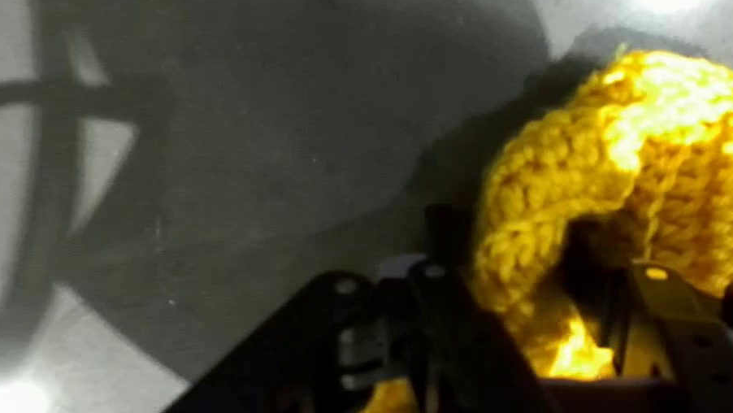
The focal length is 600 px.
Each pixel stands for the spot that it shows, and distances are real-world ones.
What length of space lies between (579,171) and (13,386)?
171 mm

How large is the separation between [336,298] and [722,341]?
68 millimetres

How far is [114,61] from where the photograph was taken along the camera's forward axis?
16.4 centimetres

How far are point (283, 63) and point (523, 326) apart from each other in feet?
0.315

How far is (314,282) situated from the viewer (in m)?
0.122

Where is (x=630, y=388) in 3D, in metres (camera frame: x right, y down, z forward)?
(0.043, 0.030, 0.095)

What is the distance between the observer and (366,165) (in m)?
0.176

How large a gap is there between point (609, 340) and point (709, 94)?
7.0 cm

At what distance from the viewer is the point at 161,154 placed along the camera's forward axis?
170 millimetres

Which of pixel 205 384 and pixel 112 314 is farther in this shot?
pixel 112 314

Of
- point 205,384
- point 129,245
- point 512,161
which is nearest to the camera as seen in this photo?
point 205,384

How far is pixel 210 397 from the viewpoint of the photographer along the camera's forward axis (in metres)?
0.092

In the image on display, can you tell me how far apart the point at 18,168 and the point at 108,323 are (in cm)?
5.0

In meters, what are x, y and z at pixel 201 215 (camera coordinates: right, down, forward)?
(-0.047, 0.002, 0.175)

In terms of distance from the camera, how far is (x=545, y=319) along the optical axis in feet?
0.494

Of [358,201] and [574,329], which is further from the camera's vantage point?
[358,201]

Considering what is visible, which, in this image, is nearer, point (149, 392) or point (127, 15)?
point (127, 15)

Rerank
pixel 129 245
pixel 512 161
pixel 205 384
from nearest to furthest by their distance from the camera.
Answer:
pixel 205 384, pixel 512 161, pixel 129 245

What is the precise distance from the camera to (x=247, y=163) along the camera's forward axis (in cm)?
17.3

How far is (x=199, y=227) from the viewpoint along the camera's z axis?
17.6 centimetres

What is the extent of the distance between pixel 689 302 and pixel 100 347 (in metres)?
0.158

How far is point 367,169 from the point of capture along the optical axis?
6.94 inches

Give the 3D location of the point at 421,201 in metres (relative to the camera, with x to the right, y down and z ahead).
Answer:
(0.017, -0.002, 0.179)
